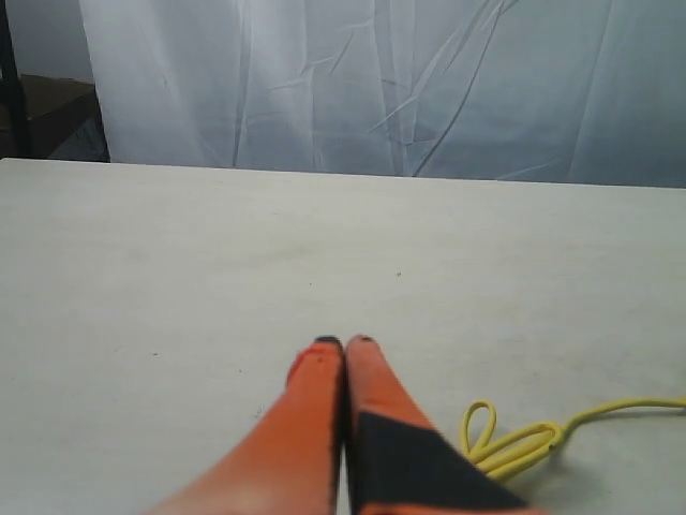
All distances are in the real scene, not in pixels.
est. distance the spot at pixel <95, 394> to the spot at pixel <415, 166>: 0.606 m
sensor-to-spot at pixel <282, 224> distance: 0.572 m
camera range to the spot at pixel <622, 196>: 0.675 m
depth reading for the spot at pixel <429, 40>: 0.751 m
